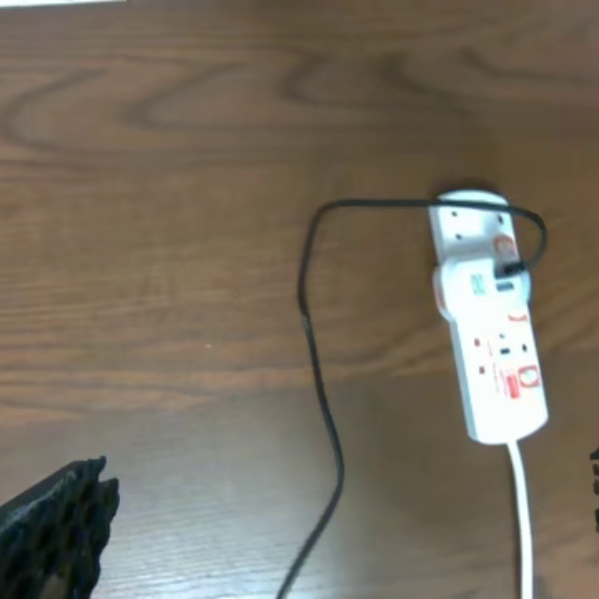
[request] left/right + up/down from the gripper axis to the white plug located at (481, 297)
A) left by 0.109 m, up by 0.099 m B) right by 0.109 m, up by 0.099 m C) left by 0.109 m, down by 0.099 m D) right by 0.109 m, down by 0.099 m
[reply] D) right by 0.109 m, down by 0.099 m
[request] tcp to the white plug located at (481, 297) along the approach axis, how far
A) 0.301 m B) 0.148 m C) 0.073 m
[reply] A) 0.301 m
